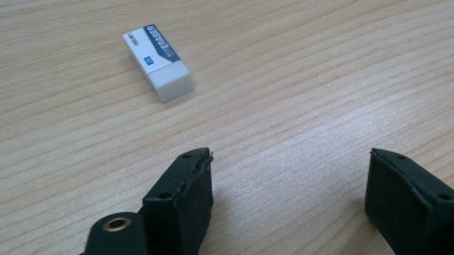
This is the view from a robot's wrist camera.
1. Does the white eraser measure less than 4 cm from side to side? Write 1 for yes and 0 for no.
1
